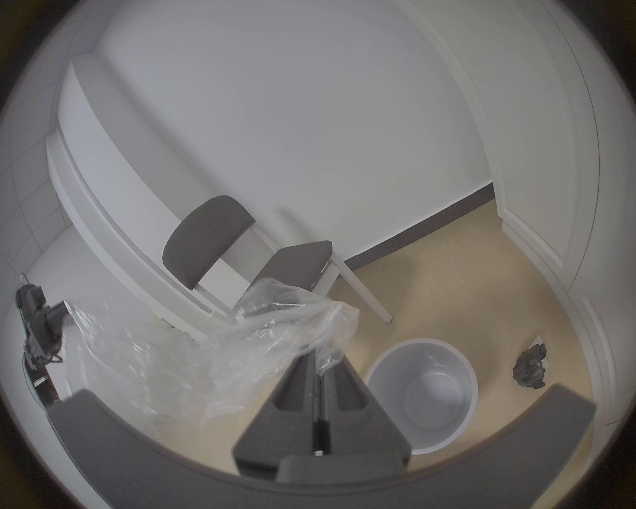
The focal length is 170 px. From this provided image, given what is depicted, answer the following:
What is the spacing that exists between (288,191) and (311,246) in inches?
15.53

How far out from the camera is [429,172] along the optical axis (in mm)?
607

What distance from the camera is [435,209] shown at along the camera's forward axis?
70.0 centimetres

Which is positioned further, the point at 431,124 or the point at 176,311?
the point at 176,311

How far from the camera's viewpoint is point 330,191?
73.7 centimetres

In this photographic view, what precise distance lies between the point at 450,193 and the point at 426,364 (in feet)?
2.351

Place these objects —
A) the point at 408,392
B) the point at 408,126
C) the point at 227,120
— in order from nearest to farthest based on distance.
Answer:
the point at 408,392
the point at 408,126
the point at 227,120

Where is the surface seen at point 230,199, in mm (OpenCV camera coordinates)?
(-358, -228, 638)

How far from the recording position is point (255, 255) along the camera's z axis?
0.877 m

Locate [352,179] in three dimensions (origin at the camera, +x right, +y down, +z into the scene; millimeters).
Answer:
(150, -325, 690)

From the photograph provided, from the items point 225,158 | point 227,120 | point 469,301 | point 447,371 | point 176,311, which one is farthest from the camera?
point 176,311

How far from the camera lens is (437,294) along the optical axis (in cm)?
56.2

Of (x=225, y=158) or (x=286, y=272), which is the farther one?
(x=225, y=158)

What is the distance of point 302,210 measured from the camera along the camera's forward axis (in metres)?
0.817

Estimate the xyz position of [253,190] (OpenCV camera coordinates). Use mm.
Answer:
(-313, -319, 781)

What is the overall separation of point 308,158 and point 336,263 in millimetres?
477

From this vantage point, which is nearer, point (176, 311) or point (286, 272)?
point (286, 272)

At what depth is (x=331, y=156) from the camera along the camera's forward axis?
64.2cm

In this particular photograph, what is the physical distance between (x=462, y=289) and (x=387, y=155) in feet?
1.934

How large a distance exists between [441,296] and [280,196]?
2.660 ft

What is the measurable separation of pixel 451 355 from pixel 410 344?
9.2cm

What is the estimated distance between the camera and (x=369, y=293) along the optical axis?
55.3 cm

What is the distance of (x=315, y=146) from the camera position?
624 mm
